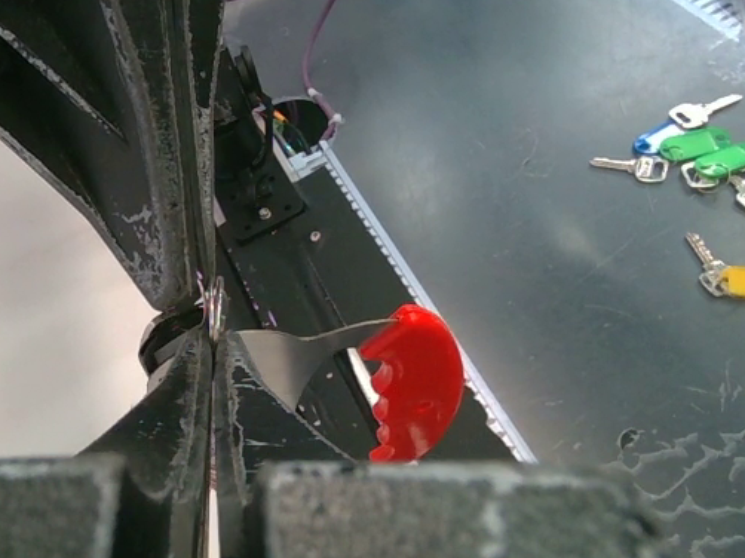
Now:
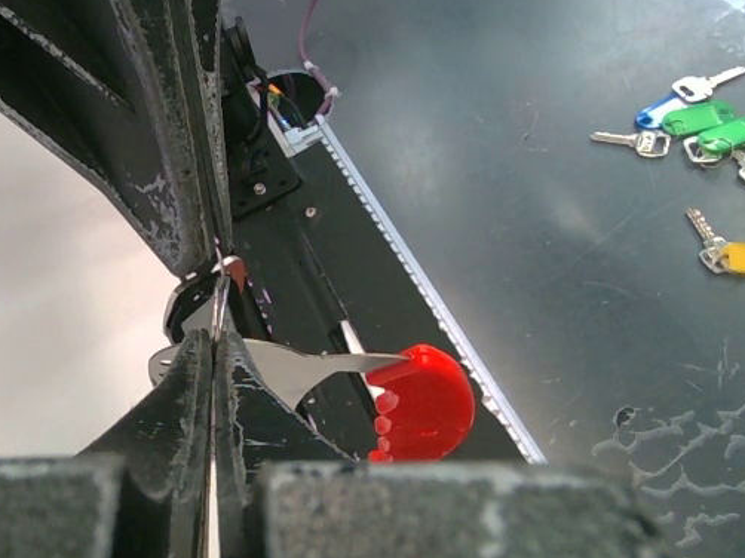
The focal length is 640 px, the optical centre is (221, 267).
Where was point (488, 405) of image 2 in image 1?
[493, 427]
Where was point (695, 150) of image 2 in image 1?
[692, 175]
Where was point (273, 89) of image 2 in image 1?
[278, 116]
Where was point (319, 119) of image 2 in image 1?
[323, 145]
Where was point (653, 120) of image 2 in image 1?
[651, 146]
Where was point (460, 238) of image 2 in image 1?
[463, 261]
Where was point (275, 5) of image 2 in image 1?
[279, 33]
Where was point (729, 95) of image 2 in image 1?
[725, 122]
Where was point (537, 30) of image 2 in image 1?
[536, 58]
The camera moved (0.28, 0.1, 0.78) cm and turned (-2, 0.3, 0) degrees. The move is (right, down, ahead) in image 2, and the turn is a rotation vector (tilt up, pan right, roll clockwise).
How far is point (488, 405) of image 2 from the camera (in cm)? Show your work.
Match in image 1: (493, 427)
Lens distortion: small
With the camera's turn undone = (493, 427) rotated by (2, -0.3, 0) degrees = (487, 403)
Disparity in y = 403 - 405 = -2 px, too small to triangulate
Estimated depth ≈ 43.3 cm
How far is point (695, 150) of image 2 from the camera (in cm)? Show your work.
Match in image 1: (692, 175)
Lens distortion: small
With the camera's turn undone = (692, 175) rotated by (2, -0.3, 0) degrees = (689, 152)
Disparity in x = 689 - 695 = -6 px, too small to triangulate
Estimated depth ≈ 47.2 cm
